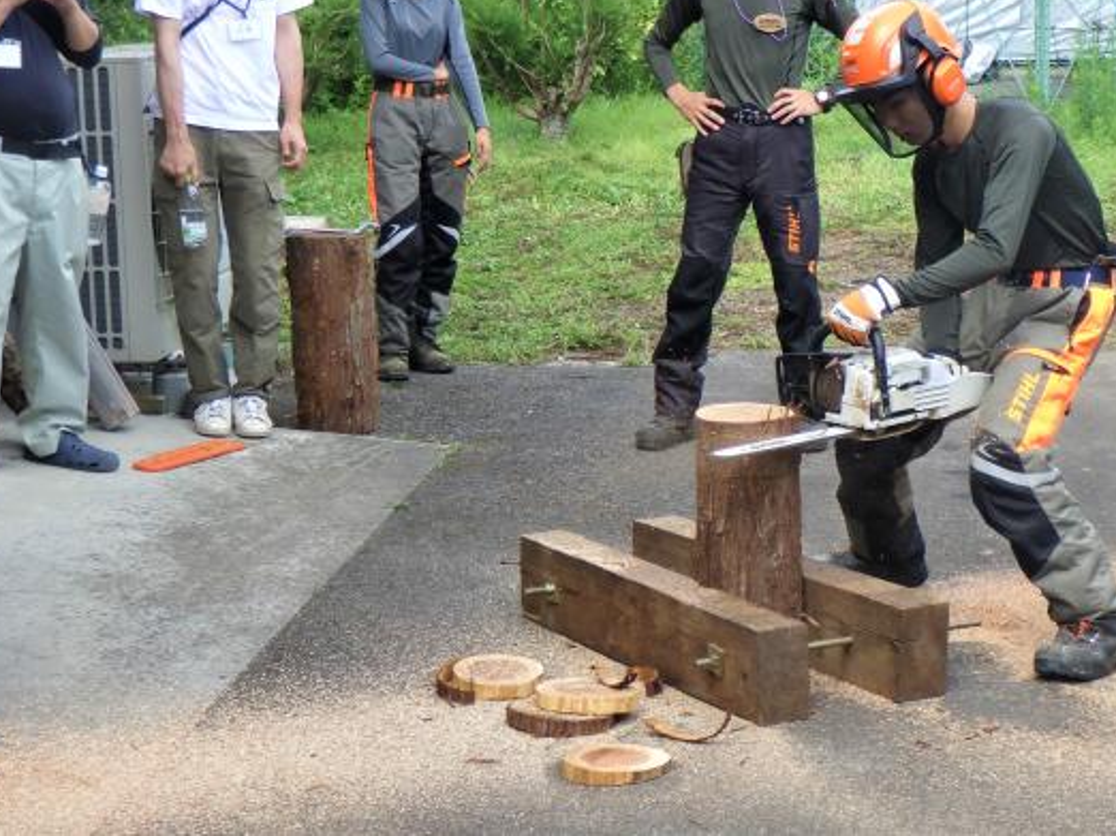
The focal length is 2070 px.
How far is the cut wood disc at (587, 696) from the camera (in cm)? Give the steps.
Endpoints: (531, 695), (644, 695)
Physical size ≈ 27.7 cm
Size in the image = 644 - 531 = 113 px
Distance from the camera = focal length · physical size / size in the image = 2070 · 27.7 / 113 = 507.4 cm
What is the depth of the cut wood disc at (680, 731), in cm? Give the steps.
Endpoints: (643, 722), (733, 720)
Physical size ≈ 21.7 cm
Size in the image = √((733 - 643)² + (722 - 720)²) = 90 px
Distance from the camera = focal length · physical size / size in the image = 2070 · 21.7 / 90 = 499.1 cm
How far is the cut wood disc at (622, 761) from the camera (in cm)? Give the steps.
Endpoints: (559, 763), (671, 763)
Physical size ≈ 25.9 cm
Size in the image = 671 - 559 = 112 px
Distance from the camera = focal length · physical size / size in the image = 2070 · 25.9 / 112 = 478.7 cm
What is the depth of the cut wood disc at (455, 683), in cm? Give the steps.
Endpoints: (456, 657), (456, 703)
Physical size ≈ 11.9 cm
Size in the image = 703 - 657 = 46 px
Distance from the camera = focal length · physical size / size in the image = 2070 · 11.9 / 46 = 535.5 cm
